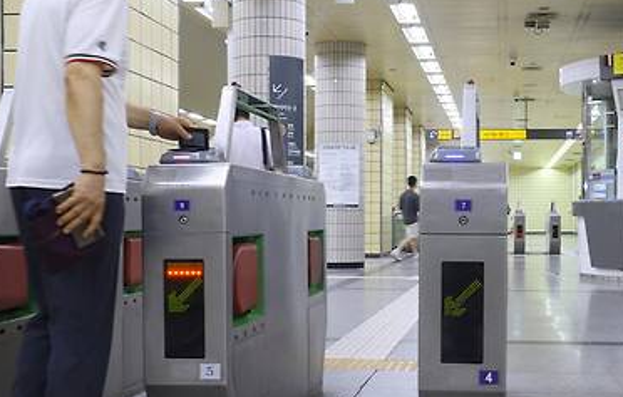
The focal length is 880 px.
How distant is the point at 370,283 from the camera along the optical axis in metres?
10.9

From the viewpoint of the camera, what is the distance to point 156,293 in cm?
293

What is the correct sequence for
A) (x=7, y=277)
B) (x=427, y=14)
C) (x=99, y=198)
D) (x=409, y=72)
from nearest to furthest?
(x=99, y=198), (x=7, y=277), (x=427, y=14), (x=409, y=72)

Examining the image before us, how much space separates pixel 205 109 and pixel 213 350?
12471 millimetres

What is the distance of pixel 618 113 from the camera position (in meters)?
11.5

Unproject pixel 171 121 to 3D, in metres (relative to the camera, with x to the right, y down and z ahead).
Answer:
(-0.48, -0.26, 3.07)

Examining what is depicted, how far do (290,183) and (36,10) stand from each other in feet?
4.56

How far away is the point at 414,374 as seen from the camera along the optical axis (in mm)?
4688

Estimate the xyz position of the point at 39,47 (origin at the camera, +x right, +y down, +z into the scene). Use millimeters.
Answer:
(-792, -439, 2622)

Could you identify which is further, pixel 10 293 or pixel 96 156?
pixel 10 293

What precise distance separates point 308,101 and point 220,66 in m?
5.97

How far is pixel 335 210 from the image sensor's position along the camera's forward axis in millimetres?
13769

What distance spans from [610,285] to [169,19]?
6.81 m

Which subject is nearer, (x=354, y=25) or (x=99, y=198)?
(x=99, y=198)

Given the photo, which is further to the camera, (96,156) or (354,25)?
(354,25)

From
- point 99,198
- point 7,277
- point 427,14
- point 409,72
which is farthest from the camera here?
point 409,72

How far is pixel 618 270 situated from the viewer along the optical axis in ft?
38.0

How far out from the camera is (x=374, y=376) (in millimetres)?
4682

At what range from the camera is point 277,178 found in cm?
353

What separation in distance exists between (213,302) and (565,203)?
44516 mm

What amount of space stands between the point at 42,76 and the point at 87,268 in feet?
1.88

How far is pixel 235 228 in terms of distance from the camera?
9.81 ft

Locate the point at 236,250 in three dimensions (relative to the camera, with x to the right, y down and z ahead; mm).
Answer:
(-256, 179, 3064)
